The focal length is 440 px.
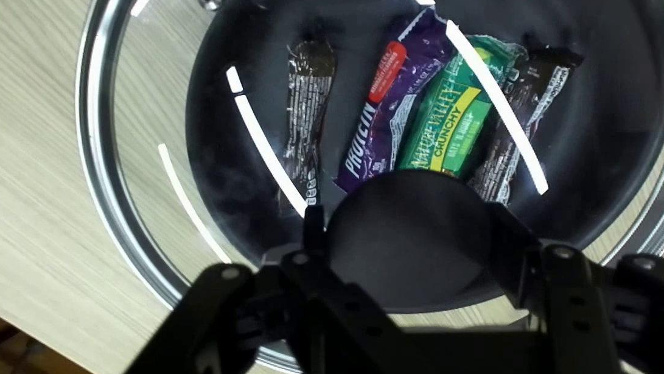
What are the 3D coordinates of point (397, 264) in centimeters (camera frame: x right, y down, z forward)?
(2.2, 2.7, 15.4)

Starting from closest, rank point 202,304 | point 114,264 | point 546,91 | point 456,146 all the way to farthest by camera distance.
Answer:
point 202,304 < point 546,91 < point 456,146 < point 114,264

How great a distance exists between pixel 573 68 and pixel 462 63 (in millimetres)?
65

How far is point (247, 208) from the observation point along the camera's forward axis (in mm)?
322

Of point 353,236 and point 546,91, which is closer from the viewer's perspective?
point 353,236

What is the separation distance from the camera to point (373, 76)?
30.0cm

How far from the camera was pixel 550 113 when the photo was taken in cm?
31.3

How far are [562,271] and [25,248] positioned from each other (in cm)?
43.6

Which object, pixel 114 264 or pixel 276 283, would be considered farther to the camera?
pixel 114 264

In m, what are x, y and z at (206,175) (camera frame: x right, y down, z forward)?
(-0.080, -0.008, 0.283)

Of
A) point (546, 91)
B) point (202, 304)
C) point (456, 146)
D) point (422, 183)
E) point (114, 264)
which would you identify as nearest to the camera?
point (202, 304)

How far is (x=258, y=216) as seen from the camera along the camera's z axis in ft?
1.082

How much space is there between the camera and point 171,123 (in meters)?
0.322

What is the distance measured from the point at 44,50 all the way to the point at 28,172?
0.108 m

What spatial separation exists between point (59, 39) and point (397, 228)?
10.49 inches

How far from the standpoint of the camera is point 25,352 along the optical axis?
170.4 centimetres

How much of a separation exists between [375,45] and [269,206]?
0.142m

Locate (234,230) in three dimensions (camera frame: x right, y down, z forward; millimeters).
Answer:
(-67, 30, 306)

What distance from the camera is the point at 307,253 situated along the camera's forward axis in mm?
125

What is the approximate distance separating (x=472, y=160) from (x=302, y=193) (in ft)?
0.426

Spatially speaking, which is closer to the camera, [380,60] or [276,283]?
[276,283]

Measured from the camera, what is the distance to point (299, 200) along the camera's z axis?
1.137ft

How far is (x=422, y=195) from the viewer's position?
0.151 m
